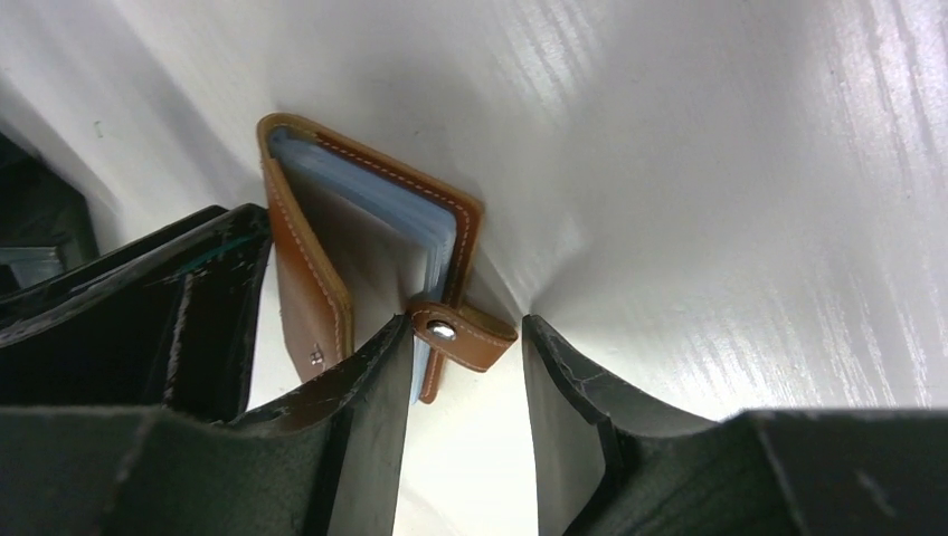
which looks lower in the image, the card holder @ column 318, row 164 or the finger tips the finger tips
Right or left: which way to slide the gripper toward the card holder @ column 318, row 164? left
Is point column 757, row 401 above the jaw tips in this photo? no
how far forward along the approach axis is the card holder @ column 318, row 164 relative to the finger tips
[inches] 1.2
